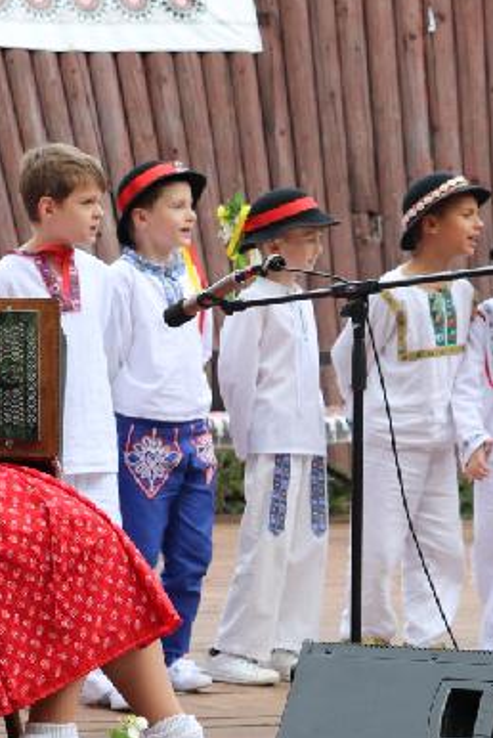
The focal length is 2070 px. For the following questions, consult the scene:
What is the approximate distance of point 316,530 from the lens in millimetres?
6142

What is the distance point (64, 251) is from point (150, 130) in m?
4.69

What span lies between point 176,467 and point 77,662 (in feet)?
5.89

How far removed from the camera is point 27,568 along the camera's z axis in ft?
12.4

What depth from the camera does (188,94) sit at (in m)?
9.92

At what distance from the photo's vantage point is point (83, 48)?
9706 millimetres

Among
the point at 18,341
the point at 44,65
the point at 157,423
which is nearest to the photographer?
the point at 18,341

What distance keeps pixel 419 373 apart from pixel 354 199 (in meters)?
4.08

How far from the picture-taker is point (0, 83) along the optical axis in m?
9.57

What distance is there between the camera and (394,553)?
6150mm

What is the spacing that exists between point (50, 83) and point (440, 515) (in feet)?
13.4

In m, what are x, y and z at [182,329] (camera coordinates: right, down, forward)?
(-0.18, -0.11, 5.66)

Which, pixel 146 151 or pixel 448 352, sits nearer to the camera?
pixel 448 352

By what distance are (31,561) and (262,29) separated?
6569 millimetres

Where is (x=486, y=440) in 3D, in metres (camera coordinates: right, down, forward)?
(0.69, 0.21, 5.96)

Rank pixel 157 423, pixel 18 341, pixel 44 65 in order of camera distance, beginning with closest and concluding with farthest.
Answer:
1. pixel 18 341
2. pixel 157 423
3. pixel 44 65

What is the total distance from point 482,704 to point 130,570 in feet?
2.87

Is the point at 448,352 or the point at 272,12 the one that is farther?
the point at 272,12

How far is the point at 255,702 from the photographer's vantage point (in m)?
5.47

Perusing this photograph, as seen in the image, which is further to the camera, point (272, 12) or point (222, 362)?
point (272, 12)

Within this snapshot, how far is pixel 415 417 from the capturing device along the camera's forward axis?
6178mm

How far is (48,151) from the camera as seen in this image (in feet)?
17.0

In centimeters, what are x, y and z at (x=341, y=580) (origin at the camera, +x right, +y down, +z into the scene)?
(37, 84, 818)
